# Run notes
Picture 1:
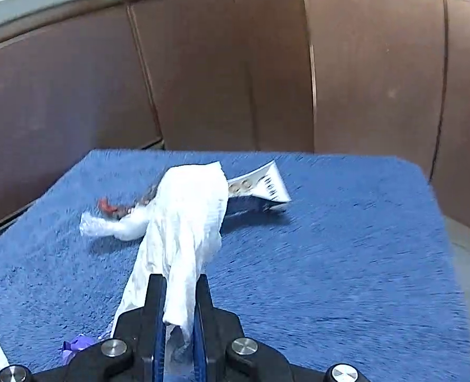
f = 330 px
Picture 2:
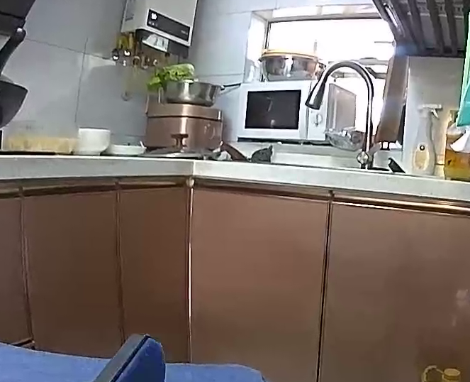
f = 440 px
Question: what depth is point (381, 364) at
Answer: 104.1 centimeters

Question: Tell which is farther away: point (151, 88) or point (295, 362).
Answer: point (151, 88)

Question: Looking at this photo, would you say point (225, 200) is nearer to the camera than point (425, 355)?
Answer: no

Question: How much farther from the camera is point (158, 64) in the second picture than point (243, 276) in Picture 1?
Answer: 154.3 centimeters

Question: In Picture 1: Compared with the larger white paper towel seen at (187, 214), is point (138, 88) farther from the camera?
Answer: yes

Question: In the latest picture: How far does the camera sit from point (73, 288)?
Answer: 95.8 centimeters

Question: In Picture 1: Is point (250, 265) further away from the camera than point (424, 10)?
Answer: no

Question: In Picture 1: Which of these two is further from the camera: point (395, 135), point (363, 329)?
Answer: point (395, 135)

